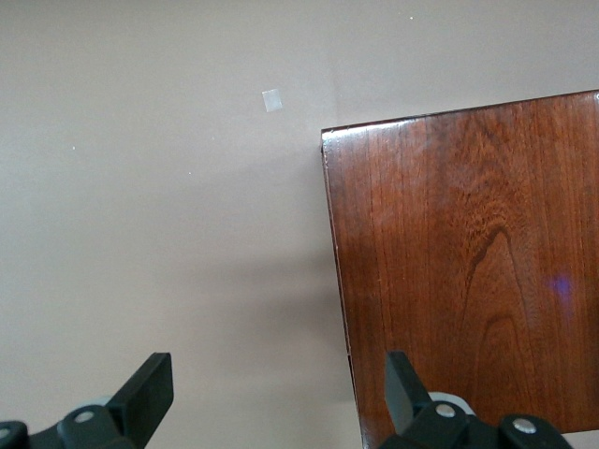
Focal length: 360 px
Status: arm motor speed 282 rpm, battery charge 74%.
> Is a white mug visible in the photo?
No, there is no white mug visible in the photo.
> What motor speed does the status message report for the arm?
The status message reports an arm motor speed of 282 rpm.
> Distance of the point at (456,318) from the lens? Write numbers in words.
thirty-six centimetres
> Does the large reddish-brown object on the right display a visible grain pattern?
Yes, the reddish-brown object displays a visible grain pattern.
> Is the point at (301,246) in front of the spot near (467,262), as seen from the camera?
no
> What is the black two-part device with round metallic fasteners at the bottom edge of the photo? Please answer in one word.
Gripper
